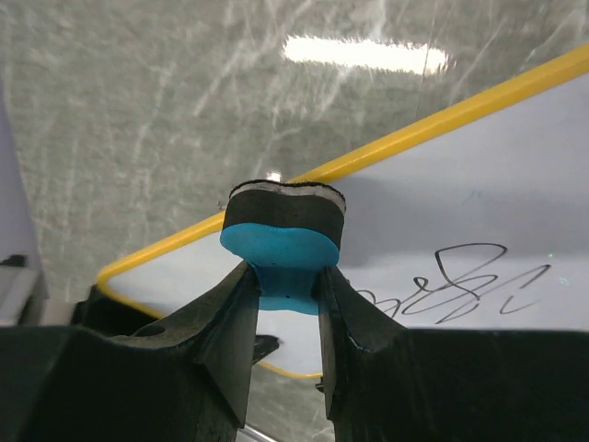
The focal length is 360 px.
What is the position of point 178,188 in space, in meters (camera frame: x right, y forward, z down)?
(-0.127, 0.371, -0.032)

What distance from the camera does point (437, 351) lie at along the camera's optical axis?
33 millimetres

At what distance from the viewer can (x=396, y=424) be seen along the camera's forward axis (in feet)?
0.122

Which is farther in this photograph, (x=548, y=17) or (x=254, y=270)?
(x=548, y=17)

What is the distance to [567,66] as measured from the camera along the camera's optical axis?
0.345 feet

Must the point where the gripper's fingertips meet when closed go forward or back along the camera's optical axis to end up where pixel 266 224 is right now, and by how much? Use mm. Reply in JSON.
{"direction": "back", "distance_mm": 38}

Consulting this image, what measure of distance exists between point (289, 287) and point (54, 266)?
1.787ft

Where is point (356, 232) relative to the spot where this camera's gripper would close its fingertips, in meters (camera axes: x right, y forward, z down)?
(0.030, 0.017, -0.012)

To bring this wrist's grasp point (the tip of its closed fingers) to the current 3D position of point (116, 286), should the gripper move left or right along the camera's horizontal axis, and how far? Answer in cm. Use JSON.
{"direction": "left", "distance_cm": 10.5}

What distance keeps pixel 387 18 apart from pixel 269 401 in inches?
15.68

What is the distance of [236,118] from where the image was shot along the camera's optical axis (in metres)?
0.313

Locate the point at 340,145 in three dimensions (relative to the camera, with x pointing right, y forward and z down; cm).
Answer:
(2.9, 28.1, -5.7)

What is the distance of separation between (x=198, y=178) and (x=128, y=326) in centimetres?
16.0

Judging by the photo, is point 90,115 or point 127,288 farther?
point 90,115

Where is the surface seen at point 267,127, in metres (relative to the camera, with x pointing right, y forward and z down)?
(-0.029, 0.303, -0.077)

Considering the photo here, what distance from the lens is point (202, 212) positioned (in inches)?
14.42

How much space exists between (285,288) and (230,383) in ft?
0.169

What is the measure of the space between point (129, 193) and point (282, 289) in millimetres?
336

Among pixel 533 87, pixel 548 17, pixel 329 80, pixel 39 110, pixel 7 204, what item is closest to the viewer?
pixel 533 87

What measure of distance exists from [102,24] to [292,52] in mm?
209

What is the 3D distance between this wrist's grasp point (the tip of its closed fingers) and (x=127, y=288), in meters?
0.119

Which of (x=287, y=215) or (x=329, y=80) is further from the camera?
(x=329, y=80)

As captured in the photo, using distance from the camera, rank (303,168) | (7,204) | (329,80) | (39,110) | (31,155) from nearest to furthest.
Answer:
(329,80) < (303,168) < (39,110) < (31,155) < (7,204)

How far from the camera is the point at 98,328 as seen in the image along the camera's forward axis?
228mm

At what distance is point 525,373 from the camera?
3.1 cm

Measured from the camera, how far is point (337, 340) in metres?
0.066

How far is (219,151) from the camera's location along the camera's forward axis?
1.091 feet
